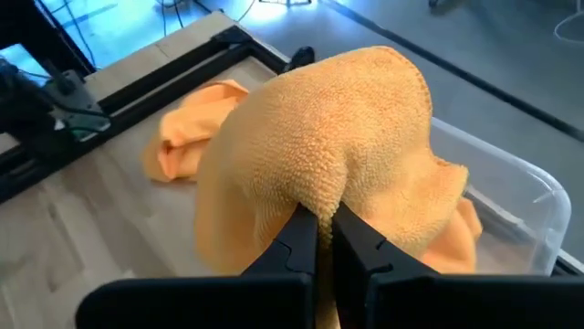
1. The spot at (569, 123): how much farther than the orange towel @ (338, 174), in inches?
about 55.8 inches
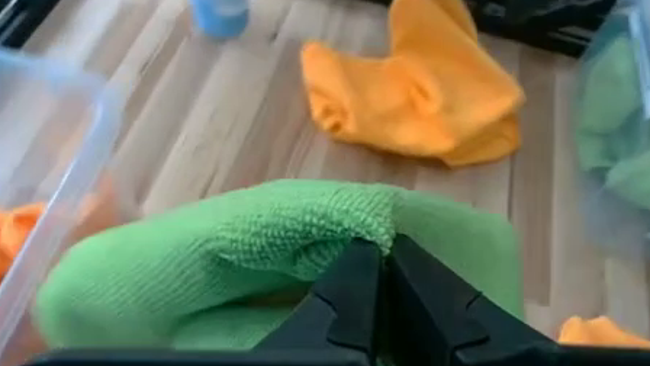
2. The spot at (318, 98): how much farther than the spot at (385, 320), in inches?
about 14.2 inches
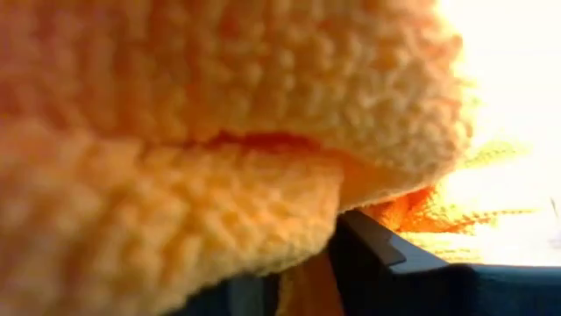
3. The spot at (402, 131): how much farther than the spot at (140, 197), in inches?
about 0.9 inches
